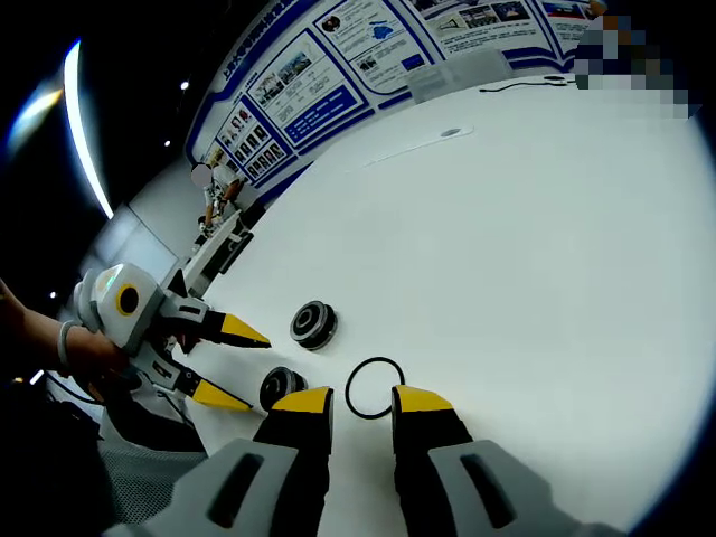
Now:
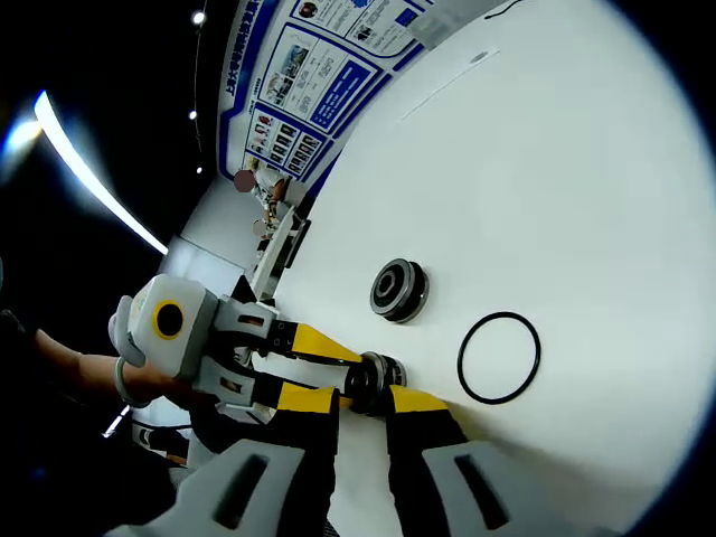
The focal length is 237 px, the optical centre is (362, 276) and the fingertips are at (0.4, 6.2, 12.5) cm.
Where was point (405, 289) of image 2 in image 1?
[318, 325]
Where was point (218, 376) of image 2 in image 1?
[152, 359]
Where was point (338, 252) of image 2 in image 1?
[271, 276]
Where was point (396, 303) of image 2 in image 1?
[309, 335]
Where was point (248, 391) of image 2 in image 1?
[173, 378]
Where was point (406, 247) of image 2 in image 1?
[325, 288]
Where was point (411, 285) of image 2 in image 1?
[322, 324]
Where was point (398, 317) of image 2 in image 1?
[309, 345]
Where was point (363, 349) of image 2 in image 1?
[278, 364]
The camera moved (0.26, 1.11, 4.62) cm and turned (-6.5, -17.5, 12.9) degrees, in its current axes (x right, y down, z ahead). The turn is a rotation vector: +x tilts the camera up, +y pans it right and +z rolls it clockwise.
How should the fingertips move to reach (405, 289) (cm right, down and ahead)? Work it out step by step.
In image 1: (318, 325)
Lens distortion: small
With the camera's turn undone = (318, 325) rotated by (6.5, 17.5, -12.9) degrees = (399, 298)
Parallax in y = 298 - 289 = 9 px, too small to triangulate
Depth ~ 14.3 cm
Right of the camera = (x - centre x) * depth / focal length = (405 - 362) * 14.3 / 237 = 2.6 cm
Down from the camera = (y - centre y) * depth / focal length = (289 - 276) * 14.3 / 237 = 0.8 cm
Offset = (right, down, depth) - fingertips = (2.6, 0.8, 14.3) - (0.4, 6.2, 12.5) = (2.2, -5.4, 1.8) cm
If I closed now, would that point be between the fingertips? no
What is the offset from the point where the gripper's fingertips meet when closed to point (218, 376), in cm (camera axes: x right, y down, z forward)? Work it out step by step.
In image 1: (152, 359)
Lens distortion: too large to triangulate
Depth ~ 13.7 cm
Right of the camera ~ -10.3 cm
Down from the camera ~ 7.2 cm
Offset = (right, down, depth) - fingertips = (-10.3, 7.2, 13.7) - (0.4, 6.2, 12.5) = (-10.7, 1.0, 1.2) cm
If I closed now, would that point be between the fingertips? no
